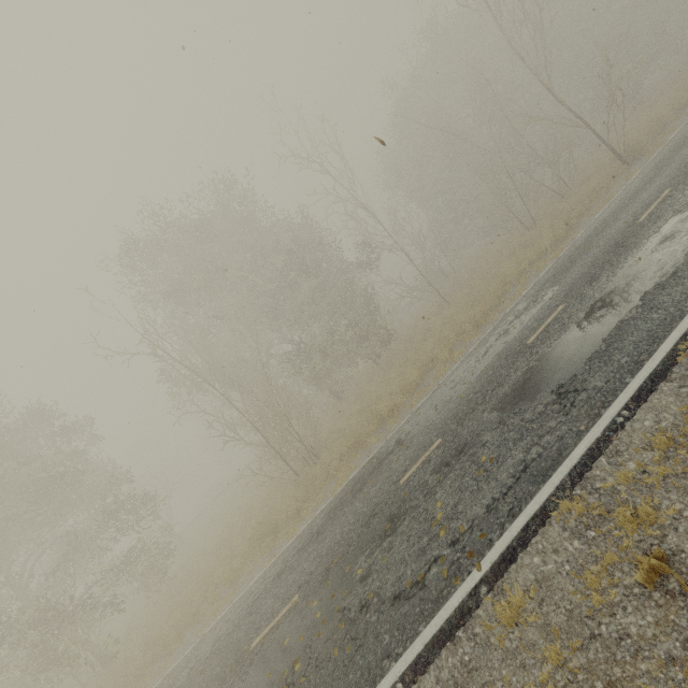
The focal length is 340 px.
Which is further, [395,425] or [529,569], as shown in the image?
[395,425]

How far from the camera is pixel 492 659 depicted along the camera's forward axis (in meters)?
4.02

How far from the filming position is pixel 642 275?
24.8 feet

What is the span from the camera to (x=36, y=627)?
1280 centimetres

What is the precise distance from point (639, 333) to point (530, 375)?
2135 millimetres

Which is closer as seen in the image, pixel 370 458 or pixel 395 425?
pixel 370 458

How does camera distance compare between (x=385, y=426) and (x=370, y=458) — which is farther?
(x=385, y=426)

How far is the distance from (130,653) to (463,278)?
29.9 metres

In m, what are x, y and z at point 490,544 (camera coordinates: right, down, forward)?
(2.18, 2.98, 5.11)

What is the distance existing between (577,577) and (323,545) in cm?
662

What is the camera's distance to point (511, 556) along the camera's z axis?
15.7 feet

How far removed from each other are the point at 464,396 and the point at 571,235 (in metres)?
10.5

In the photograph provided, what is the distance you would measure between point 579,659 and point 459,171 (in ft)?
113

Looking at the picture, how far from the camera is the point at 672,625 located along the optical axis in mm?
3100

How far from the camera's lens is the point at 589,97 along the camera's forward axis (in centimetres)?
2934

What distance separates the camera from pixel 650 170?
12.9 meters

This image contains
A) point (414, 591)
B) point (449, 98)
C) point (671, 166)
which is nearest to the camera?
point (414, 591)

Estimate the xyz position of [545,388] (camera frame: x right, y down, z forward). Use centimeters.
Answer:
(411, 91, 701)

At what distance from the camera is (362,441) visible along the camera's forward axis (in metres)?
14.4

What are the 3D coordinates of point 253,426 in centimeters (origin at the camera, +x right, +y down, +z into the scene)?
(-425, 385, 1609)

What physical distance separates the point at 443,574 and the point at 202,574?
15436 millimetres

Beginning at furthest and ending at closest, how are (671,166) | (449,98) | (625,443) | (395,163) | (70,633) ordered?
1. (395,163)
2. (449,98)
3. (70,633)
4. (671,166)
5. (625,443)

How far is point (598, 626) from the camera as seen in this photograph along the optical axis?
3506 millimetres
